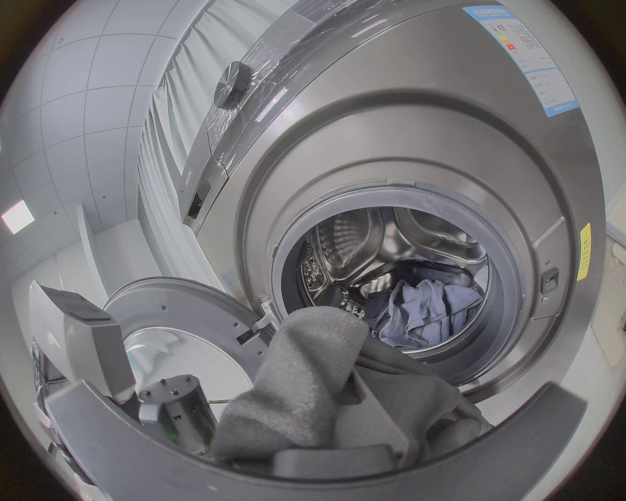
Between point [305, 229] and the blue clothes @ [418, 313], the greater distance from the camera belongs to the blue clothes @ [418, 313].
Between point [396, 281] and point [412, 232], the distance is 16 cm.
Point [396, 281] sits 46 cm from the camera.
Of point [254, 234] and point [412, 232], the more remote from the camera is point [412, 232].
The z-distance from the camera to point [267, 120] is 14 cm.
